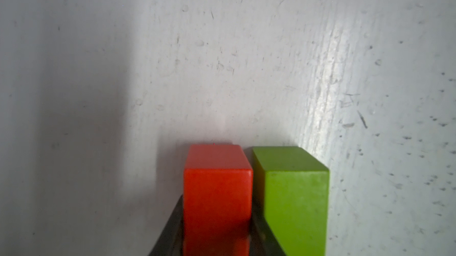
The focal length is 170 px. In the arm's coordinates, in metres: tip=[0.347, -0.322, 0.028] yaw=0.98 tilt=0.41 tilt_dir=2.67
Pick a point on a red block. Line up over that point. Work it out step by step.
Red block: pixel (217, 196)
Going straight down, the gripper lands at: (215, 200)
Offset right in the picture: about 0.001 m
Offset up in the picture: about 0.014 m
Picture right, in the arm's axes = (cos(yaw), sin(yaw)) = (cos(0.98), sin(0.98)) = (0.557, 0.830)
Picture up, in the arm's axes = (-sin(yaw), cos(yaw)) = (-0.830, 0.557)
Move = offset right * picture right + offset up * picture up = 0.001 * (0.557, 0.830) + 0.014 * (-0.830, 0.557) = (-0.011, 0.009) m
Target = tip + move = (0.347, -0.322) + (-0.011, 0.009) = (0.336, -0.313) m
Distance to move = sqrt((-0.011)^2 + 0.009^2) = 0.014 m
Lined up already (within 0.02 m)? 0.014 < 0.02, so yes
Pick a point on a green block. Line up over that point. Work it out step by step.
Green block: pixel (290, 175)
Going straight down, the gripper lands at: (215, 200)
Offset right in the picture: about 0.034 m
Offset up in the picture: about 0.021 m
Picture right, in the arm's axes = (cos(yaw), sin(yaw)) = (cos(0.98), sin(0.98)) = (0.557, 0.830)
Picture up, in the arm's axes = (-sin(yaw), cos(yaw)) = (-0.830, 0.557)
Move = offset right * picture right + offset up * picture up = 0.034 * (0.557, 0.830) + 0.021 * (-0.830, 0.557) = (0.002, 0.040) m
Target = tip + move = (0.347, -0.322) + (0.002, 0.040) = (0.349, -0.282) m
Distance to move = sqrt(0.002^2 + 0.040^2) = 0.040 m
Lined up already (within 0.02 m)? 0.040 >= 0.02, so no
